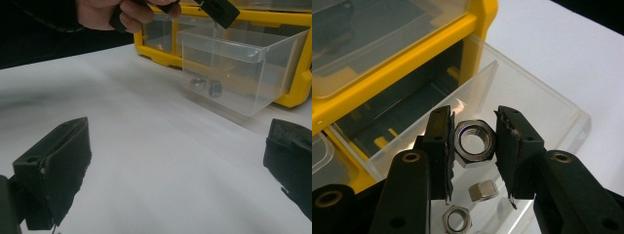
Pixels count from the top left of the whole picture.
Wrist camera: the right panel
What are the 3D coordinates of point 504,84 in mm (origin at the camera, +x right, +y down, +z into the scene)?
(29, -26, 171)

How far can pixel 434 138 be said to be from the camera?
7.8 cm

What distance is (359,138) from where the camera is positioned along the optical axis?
199 mm

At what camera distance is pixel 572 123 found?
13.5 cm

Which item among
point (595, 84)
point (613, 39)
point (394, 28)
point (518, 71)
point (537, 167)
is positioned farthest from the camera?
point (613, 39)

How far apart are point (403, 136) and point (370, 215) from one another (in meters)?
0.060

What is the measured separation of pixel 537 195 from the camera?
76mm

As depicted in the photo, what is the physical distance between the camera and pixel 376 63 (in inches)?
4.46

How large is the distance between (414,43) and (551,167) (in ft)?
0.328

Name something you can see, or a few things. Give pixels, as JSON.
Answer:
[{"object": "nut", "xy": [474, 142]}]

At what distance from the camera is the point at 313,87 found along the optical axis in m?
0.094

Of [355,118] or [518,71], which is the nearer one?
[518,71]

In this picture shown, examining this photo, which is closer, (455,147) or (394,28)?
(455,147)

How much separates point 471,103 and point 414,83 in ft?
0.253

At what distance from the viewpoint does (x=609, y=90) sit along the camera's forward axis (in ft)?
0.979

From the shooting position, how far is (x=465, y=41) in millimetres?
168

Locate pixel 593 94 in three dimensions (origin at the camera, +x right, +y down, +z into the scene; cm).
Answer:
(16.6, -3.0, 29.1)

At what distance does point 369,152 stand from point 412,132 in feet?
0.334
